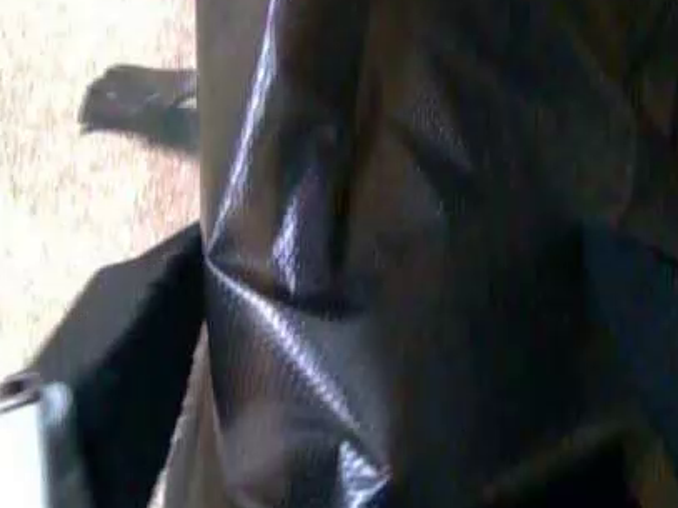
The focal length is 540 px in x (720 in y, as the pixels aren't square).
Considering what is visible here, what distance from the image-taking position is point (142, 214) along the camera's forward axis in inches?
12.76

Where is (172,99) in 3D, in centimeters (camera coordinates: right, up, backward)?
(-10.2, 7.2, -33.4)

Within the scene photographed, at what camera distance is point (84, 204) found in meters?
0.313

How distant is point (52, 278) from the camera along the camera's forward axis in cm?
30.5

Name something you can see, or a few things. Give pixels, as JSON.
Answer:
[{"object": "garbage bag", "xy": [395, 224]}]

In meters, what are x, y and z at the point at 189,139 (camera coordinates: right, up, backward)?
(-0.092, 0.053, -0.337)

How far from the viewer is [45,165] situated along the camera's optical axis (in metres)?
0.306

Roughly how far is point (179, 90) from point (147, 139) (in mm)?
30

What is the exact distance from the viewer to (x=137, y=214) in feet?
1.060

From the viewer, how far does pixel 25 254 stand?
300mm

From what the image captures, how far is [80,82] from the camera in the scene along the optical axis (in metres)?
0.316

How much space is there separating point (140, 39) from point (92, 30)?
2.7 centimetres

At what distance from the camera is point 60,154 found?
310 millimetres

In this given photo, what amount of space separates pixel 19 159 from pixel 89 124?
1.54 inches

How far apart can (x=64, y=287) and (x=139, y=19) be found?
0.128m
